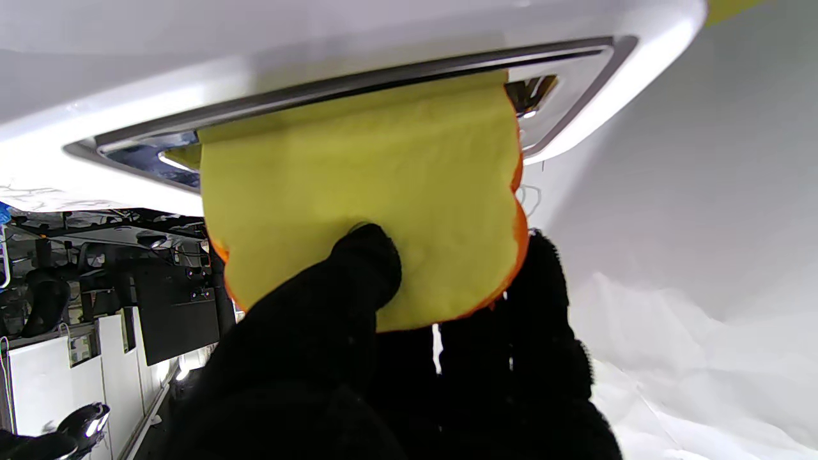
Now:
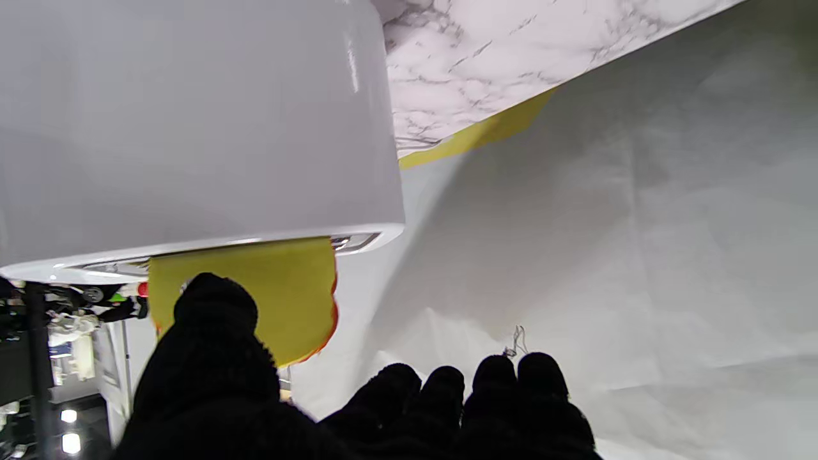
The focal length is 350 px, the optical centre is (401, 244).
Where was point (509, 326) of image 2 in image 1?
[740, 300]
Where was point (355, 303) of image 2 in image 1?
hidden
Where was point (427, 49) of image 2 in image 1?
out of view
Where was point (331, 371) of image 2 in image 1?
hidden
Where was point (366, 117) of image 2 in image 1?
out of view
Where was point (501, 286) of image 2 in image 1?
[725, 242]
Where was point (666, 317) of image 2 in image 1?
out of view
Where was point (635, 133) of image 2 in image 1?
out of view
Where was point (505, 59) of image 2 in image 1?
out of view
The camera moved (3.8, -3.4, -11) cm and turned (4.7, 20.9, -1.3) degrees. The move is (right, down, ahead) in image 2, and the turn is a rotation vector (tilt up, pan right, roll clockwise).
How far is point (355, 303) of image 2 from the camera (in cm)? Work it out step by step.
In image 1: hidden, so can't triangulate
Depth ≈ 96.5 cm
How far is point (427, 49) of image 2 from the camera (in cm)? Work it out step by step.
In image 1: out of view, so can't triangulate
Depth ≈ 31.0 cm
